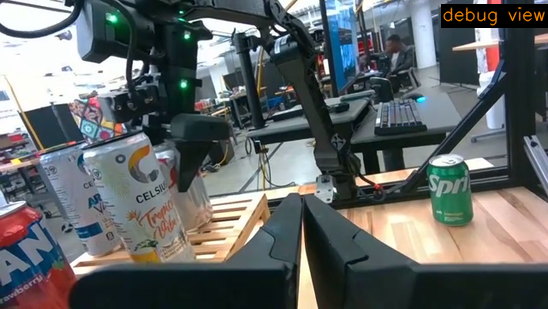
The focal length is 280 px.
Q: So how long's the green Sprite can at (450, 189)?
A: 5.2 inches
